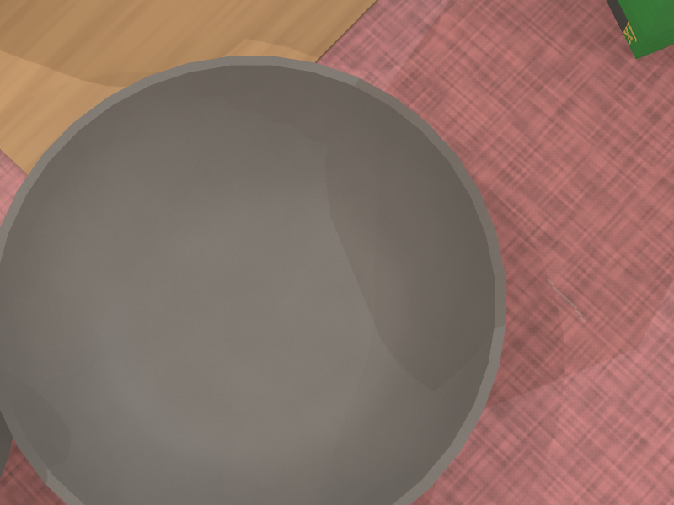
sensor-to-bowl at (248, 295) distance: 35.8 centimetres.
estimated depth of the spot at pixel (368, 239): 35.9 centimetres.
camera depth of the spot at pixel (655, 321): 35.7 centimetres.
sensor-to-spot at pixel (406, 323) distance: 35.0 centimetres.
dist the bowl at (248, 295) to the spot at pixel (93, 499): 7.7 centimetres.
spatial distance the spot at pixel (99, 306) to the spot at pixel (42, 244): 2.6 centimetres.
